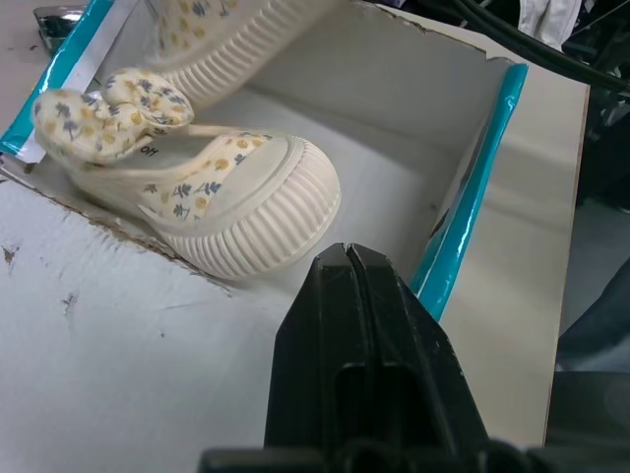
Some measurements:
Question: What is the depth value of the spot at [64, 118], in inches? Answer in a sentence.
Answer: The spot at [64, 118] has a depth from the camera of 6.3 in.

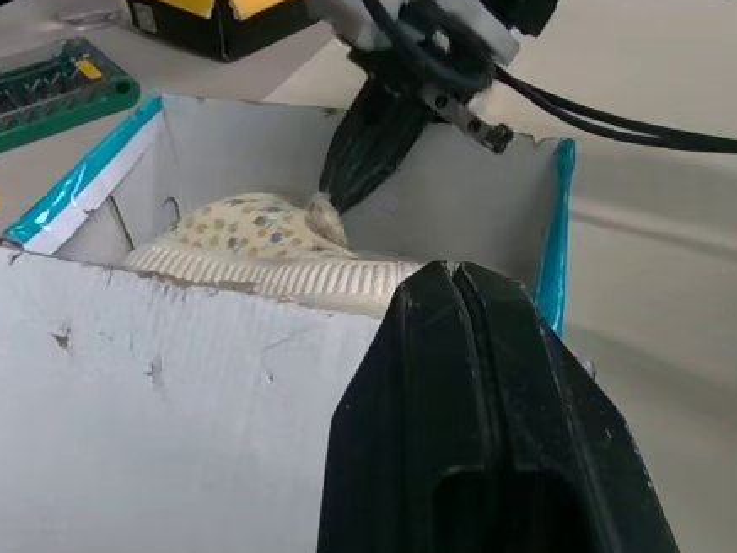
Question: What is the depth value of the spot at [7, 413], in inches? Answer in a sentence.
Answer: The spot at [7, 413] has a depth from the camera of 9.4 in.

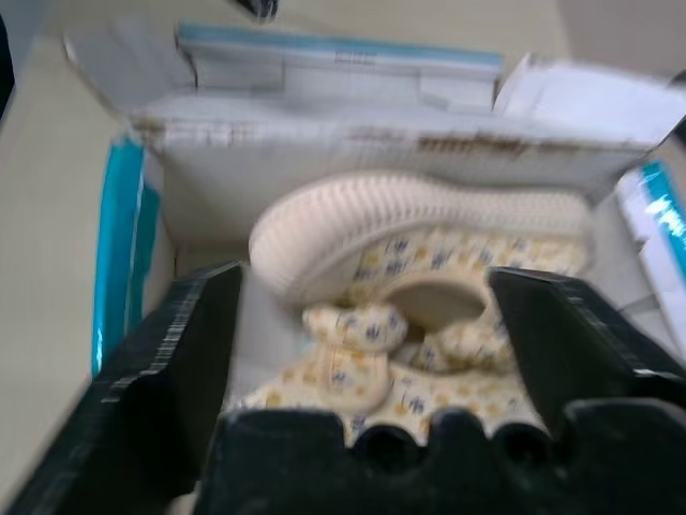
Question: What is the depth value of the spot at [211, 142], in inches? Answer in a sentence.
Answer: The spot at [211, 142] has a depth from the camera of 5.7 in.

